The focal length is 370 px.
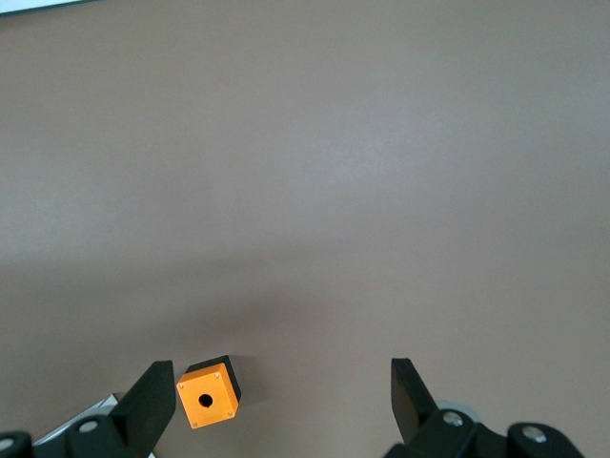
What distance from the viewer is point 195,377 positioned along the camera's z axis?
0.569 m

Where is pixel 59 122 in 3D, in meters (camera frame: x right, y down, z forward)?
(-0.401, -0.174, 0.591)

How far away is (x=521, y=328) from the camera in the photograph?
2.032 feet

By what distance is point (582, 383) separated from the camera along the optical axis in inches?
24.71

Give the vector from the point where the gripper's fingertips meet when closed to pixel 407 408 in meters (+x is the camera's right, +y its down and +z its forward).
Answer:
(0.045, 0.001, -0.039)

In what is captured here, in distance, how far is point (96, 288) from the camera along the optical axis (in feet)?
2.023

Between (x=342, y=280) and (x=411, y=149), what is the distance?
240 mm

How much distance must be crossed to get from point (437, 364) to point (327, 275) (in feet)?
0.797

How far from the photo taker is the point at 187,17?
57.4 cm

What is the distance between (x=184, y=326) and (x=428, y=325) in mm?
412

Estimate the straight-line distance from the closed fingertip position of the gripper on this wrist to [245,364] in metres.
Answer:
0.503

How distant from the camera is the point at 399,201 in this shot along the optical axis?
1.970 feet

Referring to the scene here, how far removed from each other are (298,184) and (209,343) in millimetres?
309

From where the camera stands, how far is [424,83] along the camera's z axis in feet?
1.910

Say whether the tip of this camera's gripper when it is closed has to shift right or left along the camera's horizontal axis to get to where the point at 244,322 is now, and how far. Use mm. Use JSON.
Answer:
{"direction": "left", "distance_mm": 95}

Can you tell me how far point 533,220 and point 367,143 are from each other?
11.88 inches

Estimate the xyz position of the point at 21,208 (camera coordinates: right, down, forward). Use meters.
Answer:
(-0.473, -0.036, 0.604)

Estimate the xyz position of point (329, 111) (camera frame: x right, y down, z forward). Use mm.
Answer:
(35, -190, 587)

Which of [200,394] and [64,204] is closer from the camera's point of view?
[200,394]

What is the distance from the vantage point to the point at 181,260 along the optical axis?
2.007 feet

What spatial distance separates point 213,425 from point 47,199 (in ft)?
1.550

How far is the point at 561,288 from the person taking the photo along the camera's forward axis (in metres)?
0.612

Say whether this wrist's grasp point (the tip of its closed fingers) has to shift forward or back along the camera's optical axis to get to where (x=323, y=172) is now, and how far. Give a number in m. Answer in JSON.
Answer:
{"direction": "forward", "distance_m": 0.433}

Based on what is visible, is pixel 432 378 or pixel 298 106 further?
pixel 432 378
